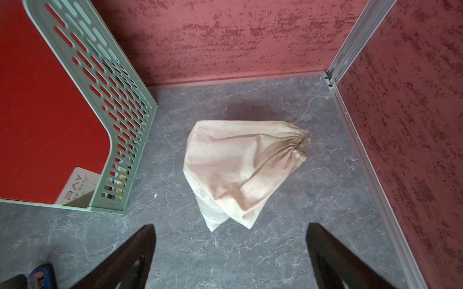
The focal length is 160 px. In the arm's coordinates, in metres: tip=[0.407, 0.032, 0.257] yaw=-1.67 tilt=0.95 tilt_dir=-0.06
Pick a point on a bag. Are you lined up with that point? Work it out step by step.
Bag: at (241, 157)
Where the gripper would land, going straight down: (237, 232)
Offset right in the picture ~ 0.011 m
Offset up in the picture ~ 0.099 m
Picture right, in the arm's axes = (cos(yaw), sin(yaw)) = (cos(-1.67), sin(-1.67)) = (-0.099, -0.995)
Picture up, in the arm's axes = (-sin(yaw), cos(yaw)) = (0.995, -0.099)
Move = offset right * picture right + offset up * picture up = 0.011 * (-0.099, -0.995) + 0.099 * (0.995, -0.099) = (0.097, -0.021) m
Goal = tip + move = (0.407, 0.032) + (0.097, -0.021) = (0.504, 0.011) m
Length of the move = sqrt(0.097**2 + (-0.021)**2) = 0.099 m
Lined up (within 0.02 m)? 0.099 >= 0.02, so no
